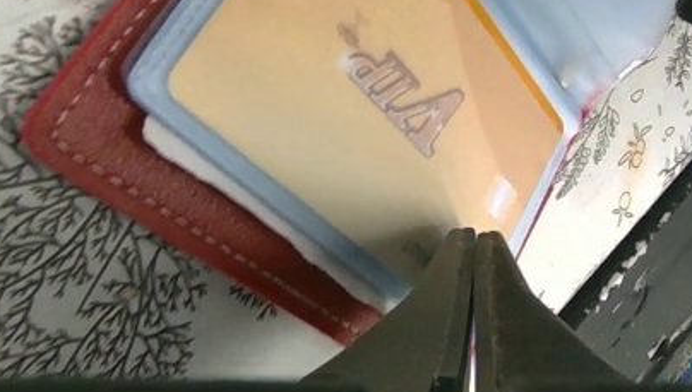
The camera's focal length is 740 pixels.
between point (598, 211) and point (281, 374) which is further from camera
point (598, 211)
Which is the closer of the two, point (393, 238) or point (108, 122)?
point (108, 122)
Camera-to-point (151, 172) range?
roughly 4.5in
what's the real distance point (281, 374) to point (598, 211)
roughly 4.0in
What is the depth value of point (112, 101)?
roughly 4.3in
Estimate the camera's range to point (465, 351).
roughly 3.6in
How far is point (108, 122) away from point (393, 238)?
roughly 2.1in
